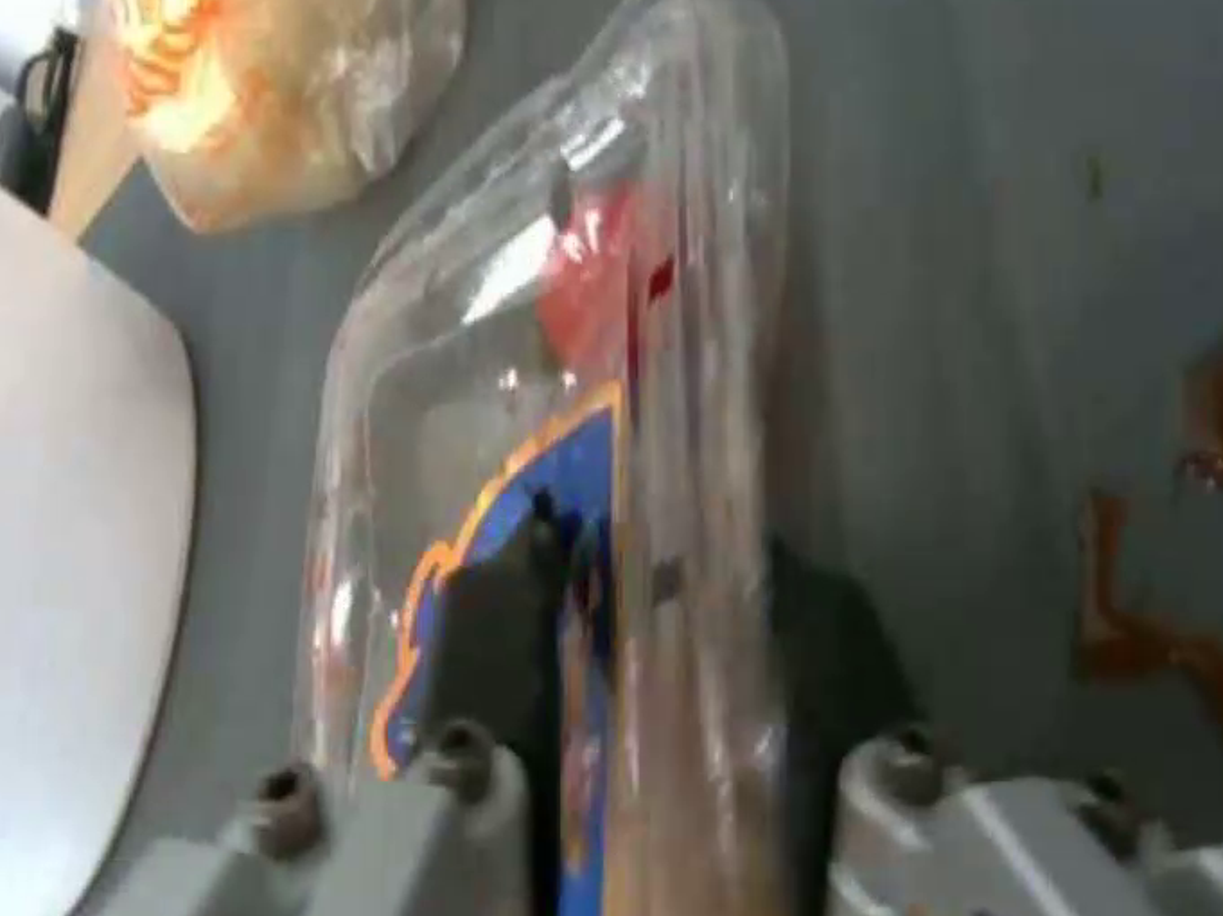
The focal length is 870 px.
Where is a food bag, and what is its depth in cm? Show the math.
Position in the image: (288, 47)
Edge pixels: (119, 75), (449, 75)
Size in the image = 449 − 119 = 330 px
Real size ≈ 8.1 cm
Distance = focal length × real size ÷ size in the image = 870 × 8.1 ÷ 330 = 21.4 cm
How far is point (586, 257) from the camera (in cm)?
15.2
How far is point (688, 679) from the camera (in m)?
0.120
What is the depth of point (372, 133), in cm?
22.8
